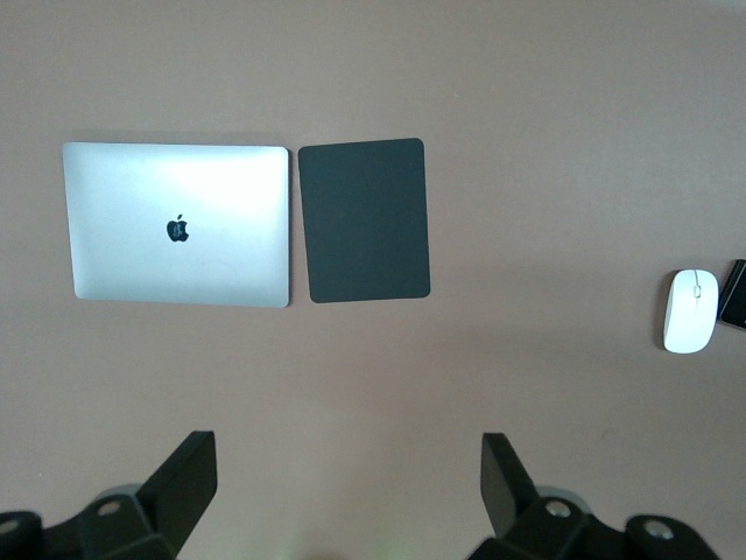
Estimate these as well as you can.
**Question:** How much jaw opening does the mouse require in mm?
**Answer:** 60

**Question:** Sanity check: how long is the mouse really in mm?
**Answer:** 112

**Question:** Need depth of the mouse from the camera. (in mm)
**Answer:** 575

